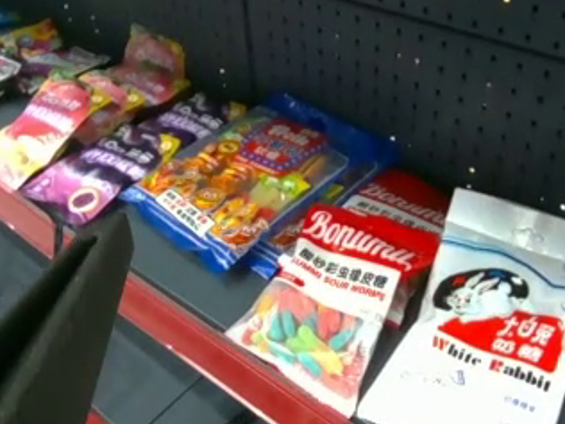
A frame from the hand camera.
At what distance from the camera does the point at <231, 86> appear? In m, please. It's about 0.779 m away.
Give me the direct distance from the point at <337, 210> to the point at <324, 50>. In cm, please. About 19.8 cm apart.
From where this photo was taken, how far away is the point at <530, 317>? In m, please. The camera is 0.426 m from the point at <530, 317>.
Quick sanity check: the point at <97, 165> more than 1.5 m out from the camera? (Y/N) N
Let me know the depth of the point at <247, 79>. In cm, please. 74.9 cm, roughly.
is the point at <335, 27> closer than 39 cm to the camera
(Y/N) N
